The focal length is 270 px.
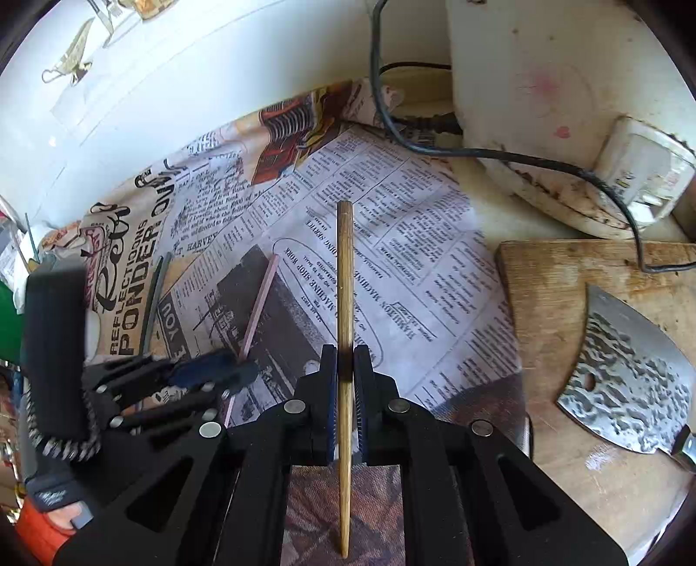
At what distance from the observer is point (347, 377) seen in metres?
0.111

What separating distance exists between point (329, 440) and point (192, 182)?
1.238 feet

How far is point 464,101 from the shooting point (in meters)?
0.156

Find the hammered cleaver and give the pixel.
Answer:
(627,388)

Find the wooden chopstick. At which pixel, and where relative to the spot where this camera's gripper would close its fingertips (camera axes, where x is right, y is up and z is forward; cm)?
(345, 283), offset (0.1, 3.8, -0.7)

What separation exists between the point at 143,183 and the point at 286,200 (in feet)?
0.809

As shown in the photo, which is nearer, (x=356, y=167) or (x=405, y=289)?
(x=405, y=289)

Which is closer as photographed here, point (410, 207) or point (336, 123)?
point (410, 207)

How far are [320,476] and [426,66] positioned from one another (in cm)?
39.3

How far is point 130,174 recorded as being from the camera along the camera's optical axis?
305 mm

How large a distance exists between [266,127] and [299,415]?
0.311 m

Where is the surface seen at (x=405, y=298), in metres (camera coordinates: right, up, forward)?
(0.044, -0.007, 0.178)

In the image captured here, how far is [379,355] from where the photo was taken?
0.548 feet

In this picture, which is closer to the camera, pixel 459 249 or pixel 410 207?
pixel 459 249

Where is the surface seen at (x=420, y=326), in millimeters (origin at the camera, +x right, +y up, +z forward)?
(52, -25, 167)

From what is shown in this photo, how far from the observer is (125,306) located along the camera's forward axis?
266mm

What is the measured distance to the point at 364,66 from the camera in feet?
0.743

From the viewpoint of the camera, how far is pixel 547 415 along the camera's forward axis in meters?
0.107

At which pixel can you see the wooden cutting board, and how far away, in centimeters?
(566, 305), 12.6 centimeters

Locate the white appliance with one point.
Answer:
(544, 87)

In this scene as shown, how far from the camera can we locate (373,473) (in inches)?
5.46
